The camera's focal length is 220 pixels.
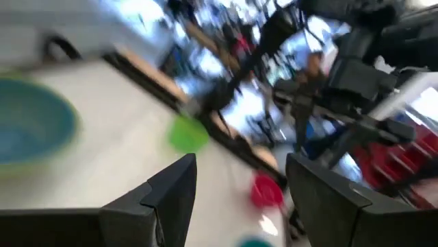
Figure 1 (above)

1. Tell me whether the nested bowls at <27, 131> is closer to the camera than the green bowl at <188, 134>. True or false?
True
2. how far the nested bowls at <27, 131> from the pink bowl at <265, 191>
59 cm
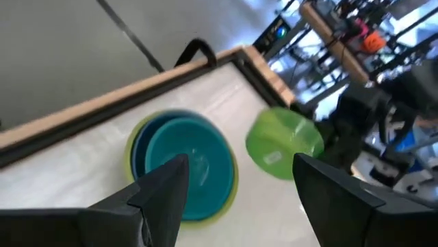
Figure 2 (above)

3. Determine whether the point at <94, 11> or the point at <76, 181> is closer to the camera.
The point at <76, 181>
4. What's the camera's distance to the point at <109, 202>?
6 cm
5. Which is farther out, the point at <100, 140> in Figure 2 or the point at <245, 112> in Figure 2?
The point at <245, 112> in Figure 2
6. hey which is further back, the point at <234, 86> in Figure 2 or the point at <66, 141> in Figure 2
The point at <234, 86> in Figure 2
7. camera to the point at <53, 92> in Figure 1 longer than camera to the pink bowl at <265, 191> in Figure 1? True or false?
False
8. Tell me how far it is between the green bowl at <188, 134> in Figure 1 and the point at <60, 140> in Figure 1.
36 cm
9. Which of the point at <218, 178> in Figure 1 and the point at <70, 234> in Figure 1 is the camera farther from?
The point at <218, 178> in Figure 1
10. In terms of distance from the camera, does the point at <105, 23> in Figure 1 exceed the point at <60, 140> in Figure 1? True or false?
True
